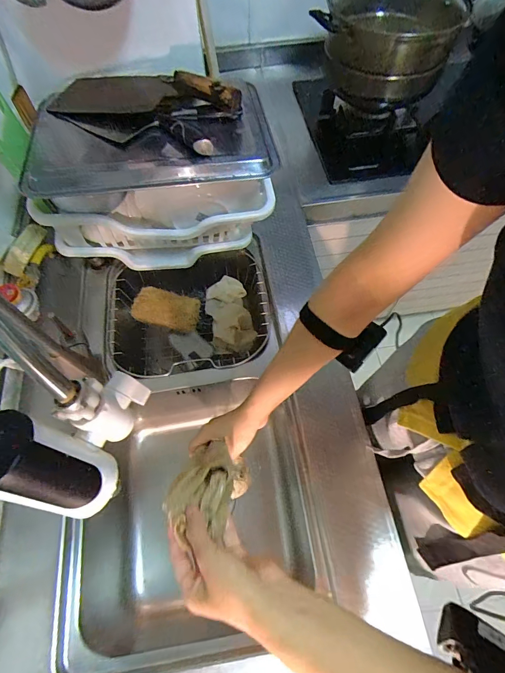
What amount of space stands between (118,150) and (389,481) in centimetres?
71.7

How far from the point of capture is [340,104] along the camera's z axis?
34.09 inches

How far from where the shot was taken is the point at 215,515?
35.9 centimetres

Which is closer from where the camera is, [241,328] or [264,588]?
[264,588]

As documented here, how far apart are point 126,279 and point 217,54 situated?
2.266ft

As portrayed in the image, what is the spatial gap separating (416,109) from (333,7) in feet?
0.990

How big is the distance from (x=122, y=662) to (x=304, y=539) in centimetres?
31.7

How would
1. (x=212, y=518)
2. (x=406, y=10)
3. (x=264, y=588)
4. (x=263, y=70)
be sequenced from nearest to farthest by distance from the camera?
(x=264, y=588) < (x=212, y=518) < (x=406, y=10) < (x=263, y=70)

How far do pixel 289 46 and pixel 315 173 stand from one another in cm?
38.8

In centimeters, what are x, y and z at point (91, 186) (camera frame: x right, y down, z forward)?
(-24.9, -23.1, 53.3)

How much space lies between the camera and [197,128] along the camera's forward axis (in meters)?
0.568

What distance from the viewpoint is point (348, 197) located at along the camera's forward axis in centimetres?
81.0

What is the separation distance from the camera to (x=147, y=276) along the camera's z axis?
2.602ft

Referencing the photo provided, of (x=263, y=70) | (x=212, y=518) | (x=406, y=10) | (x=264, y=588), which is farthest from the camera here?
(x=263, y=70)

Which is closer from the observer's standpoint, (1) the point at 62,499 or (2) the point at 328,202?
(1) the point at 62,499

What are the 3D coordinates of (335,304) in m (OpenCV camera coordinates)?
(0.095, -0.037, 0.397)

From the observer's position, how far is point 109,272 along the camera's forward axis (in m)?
0.771

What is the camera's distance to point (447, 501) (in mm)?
394

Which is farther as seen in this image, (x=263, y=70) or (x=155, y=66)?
(x=263, y=70)

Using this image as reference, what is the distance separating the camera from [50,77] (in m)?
0.663

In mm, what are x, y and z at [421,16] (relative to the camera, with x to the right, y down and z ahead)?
(382, -724, 781)

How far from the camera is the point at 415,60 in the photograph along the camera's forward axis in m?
0.757

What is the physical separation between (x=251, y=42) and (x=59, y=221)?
2.764 feet
